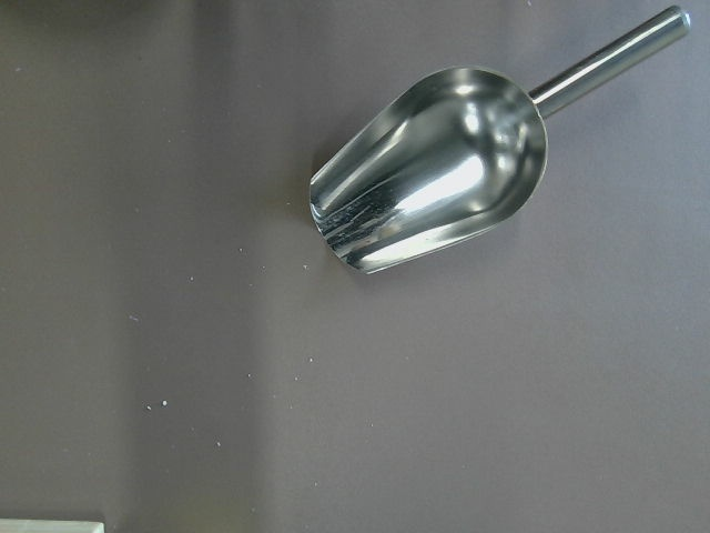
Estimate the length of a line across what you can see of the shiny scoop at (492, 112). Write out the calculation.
True span ≈ 8.1 cm
Edges: (455, 68), (543, 173)
Apparent span = √((543 - 455)² + (173 - 68)²) = 137 px
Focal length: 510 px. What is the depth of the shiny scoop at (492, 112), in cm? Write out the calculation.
Distance = focal length × true span / apparent span = 510 × 8.1 / 137 = 30.2 cm
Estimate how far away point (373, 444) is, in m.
0.35
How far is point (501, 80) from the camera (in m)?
0.30
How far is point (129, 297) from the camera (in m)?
0.34
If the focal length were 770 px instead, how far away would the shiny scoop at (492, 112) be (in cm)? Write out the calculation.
Distance = focal length × true span / apparent span = 770 × 8.1 / 137 = 45.5 cm
